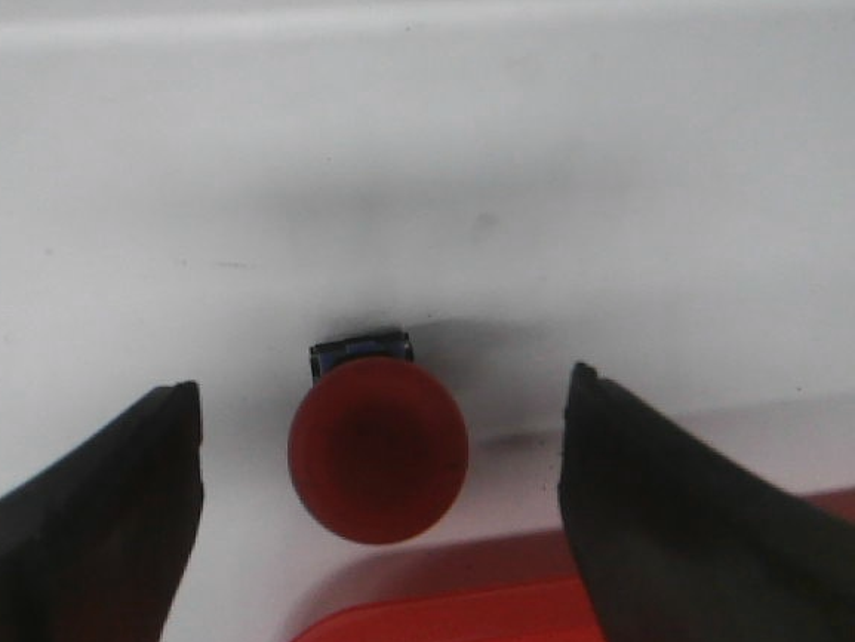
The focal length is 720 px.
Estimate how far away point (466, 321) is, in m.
0.238
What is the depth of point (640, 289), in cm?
24.3
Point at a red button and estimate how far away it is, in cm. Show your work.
Position in the image: (378, 452)
Edges: (378, 358), (378, 543)
Size in pixels = 543 - 358 = 185 px
Real size ≈ 3.9 cm
Distance from the camera = focal length * real size / size in pixels = 720 * 3.9 / 185 = 15.2 cm
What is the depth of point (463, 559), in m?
0.228
